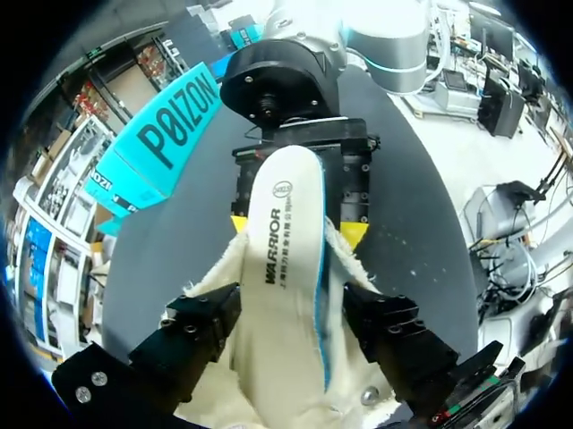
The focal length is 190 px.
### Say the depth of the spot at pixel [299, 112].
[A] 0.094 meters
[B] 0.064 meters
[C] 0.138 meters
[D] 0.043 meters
C

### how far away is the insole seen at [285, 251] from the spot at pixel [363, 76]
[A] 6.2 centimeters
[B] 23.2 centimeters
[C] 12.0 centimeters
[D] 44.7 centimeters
D

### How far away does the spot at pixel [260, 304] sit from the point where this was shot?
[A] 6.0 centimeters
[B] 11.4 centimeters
B

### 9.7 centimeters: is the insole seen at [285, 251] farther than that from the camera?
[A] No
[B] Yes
B

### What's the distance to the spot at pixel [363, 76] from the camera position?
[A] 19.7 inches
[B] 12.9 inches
B

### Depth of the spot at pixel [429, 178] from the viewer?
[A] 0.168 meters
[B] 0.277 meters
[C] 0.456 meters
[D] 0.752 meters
A

